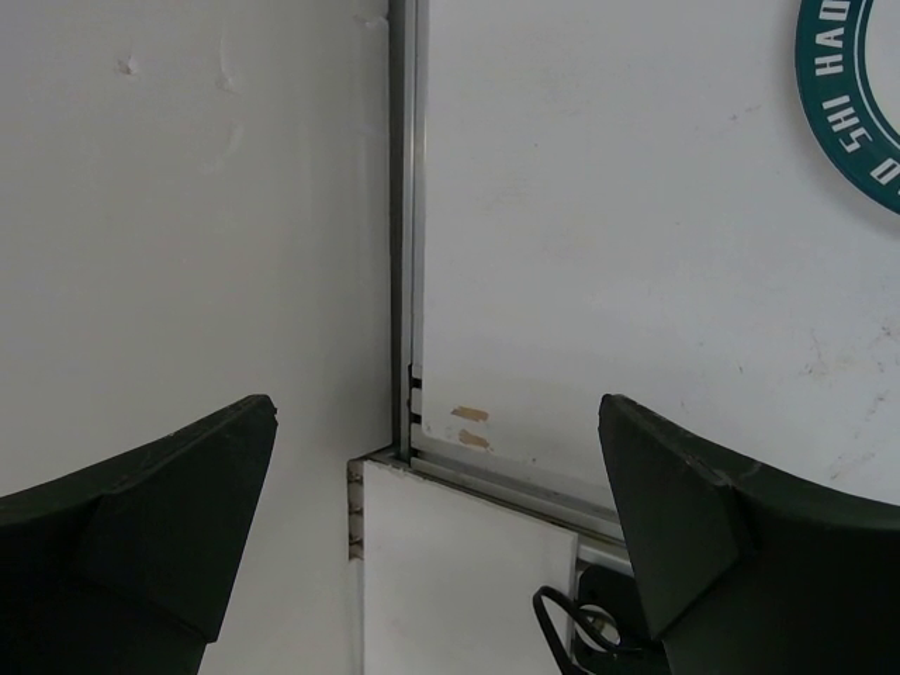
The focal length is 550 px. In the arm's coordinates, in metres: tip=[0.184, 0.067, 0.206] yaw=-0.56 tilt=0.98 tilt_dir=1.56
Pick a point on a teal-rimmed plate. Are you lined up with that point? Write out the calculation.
Teal-rimmed plate: pixel (858, 111)
Going straight down, the gripper lands at: (662, 345)
Offset right in the picture ≈ 0.083 m
Offset up in the picture ≈ 0.104 m
Picture right, in the arm's axes = (cos(yaw), sin(yaw)) = (cos(-0.56), sin(-0.56)) = (0.847, -0.531)
Picture up, in the arm's axes = (-sin(yaw), cos(yaw)) = (0.531, 0.847)
Move = offset right × picture right + offset up × picture up = 0.083 × (0.847, -0.531) + 0.104 × (0.531, 0.847) = (0.126, 0.044) m
Goal = tip + move = (0.184, 0.067) + (0.126, 0.044) = (0.310, 0.111) m
Distance to move = √(0.126² + 0.044²) = 0.133 m
Lined up (within 0.02 m)? 0.133 ≥ 0.02, so no
